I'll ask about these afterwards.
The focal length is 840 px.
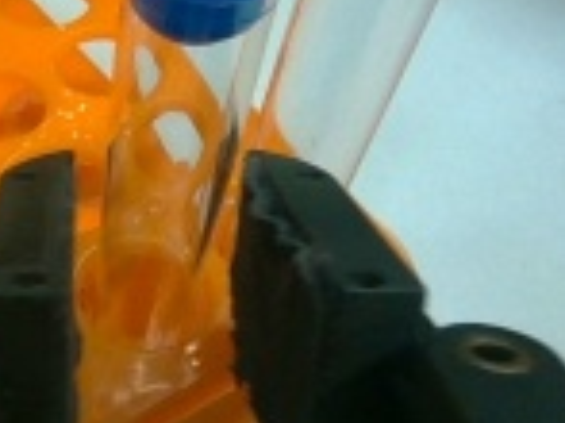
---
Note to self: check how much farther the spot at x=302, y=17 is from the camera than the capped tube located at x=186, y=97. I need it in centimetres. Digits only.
2.6
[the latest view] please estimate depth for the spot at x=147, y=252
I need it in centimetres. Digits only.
8.6
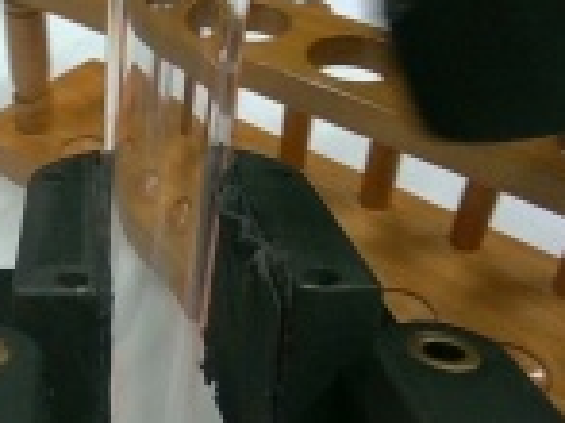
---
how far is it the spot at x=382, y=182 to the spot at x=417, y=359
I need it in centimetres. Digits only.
20.1
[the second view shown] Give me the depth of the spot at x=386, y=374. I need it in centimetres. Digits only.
7.4
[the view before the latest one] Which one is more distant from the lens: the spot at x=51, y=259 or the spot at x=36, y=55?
spot at x=36, y=55
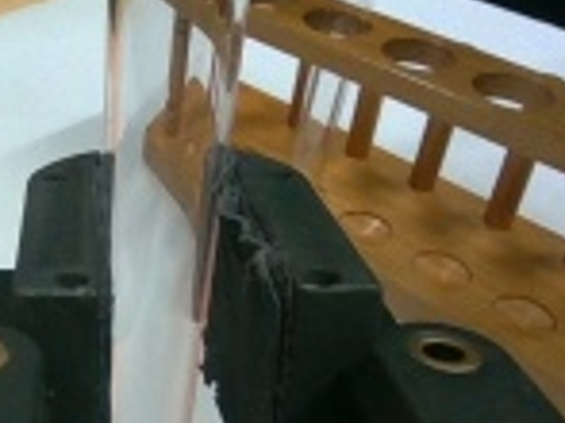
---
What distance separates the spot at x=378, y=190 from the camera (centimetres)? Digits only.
33.8
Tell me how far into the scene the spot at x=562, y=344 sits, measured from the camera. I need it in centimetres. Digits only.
28.6
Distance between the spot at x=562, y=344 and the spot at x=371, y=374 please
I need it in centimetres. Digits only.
22.6
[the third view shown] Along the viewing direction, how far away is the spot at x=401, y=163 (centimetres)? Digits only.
35.5
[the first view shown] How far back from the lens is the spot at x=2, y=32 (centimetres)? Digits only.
14.7
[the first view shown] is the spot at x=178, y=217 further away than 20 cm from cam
no
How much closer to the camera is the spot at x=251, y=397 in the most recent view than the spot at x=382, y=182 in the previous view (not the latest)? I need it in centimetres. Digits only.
19.1
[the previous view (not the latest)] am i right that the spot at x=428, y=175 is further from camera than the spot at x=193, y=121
yes
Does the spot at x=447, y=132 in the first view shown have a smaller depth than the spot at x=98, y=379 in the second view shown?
no
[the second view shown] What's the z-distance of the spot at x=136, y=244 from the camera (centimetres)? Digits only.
8.1
